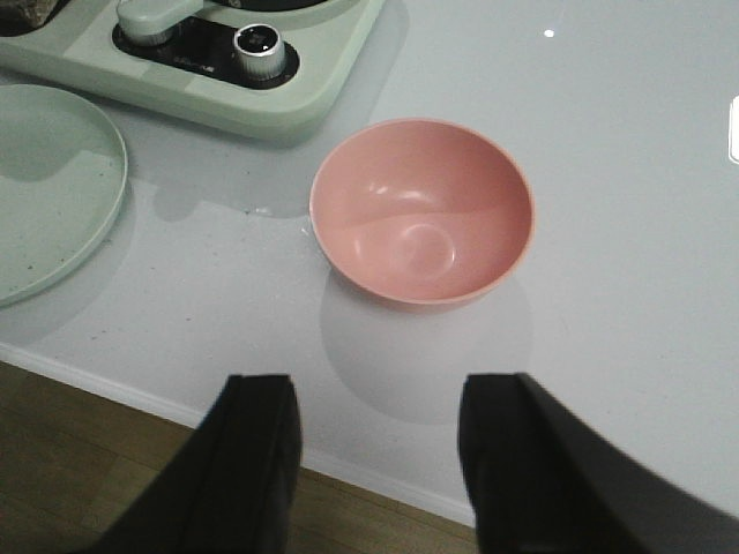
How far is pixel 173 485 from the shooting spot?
8.2cm

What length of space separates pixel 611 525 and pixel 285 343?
0.298m

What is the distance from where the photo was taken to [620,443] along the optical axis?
33.0 centimetres

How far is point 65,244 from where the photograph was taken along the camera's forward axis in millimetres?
379

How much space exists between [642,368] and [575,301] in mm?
56

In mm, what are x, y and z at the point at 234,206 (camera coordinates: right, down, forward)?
(-93, -41, 404)

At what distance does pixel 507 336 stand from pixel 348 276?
118mm

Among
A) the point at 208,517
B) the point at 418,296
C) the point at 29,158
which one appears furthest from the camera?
the point at 29,158

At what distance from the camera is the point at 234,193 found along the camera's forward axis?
0.410 metres

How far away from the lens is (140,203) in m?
0.402

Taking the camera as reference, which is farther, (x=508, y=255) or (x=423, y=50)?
(x=423, y=50)

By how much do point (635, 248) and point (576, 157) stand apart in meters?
0.086

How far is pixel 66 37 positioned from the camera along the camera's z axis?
39.7cm

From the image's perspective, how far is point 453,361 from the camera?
0.353m

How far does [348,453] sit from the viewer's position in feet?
1.065

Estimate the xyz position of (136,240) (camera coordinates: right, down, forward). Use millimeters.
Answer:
(-155, -16, 387)

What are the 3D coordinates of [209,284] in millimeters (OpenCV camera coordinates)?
(-103, 14, 374)

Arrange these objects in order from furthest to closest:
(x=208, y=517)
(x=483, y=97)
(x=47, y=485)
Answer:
1. (x=47, y=485)
2. (x=483, y=97)
3. (x=208, y=517)

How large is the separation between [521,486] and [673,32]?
0.550 metres

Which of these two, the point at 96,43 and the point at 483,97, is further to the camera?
the point at 483,97

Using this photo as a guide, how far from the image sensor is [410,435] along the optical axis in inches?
12.99

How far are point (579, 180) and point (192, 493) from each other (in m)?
0.403
